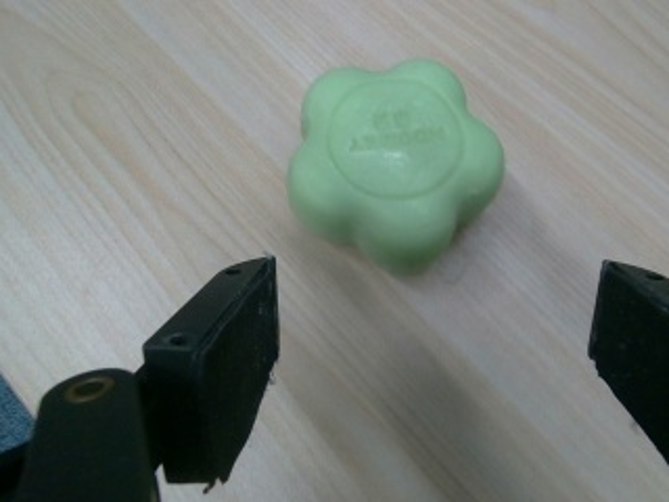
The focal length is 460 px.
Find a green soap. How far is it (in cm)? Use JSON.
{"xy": [398, 162], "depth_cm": 12.8}
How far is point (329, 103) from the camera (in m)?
0.14
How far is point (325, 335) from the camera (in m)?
0.15
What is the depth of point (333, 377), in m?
0.14
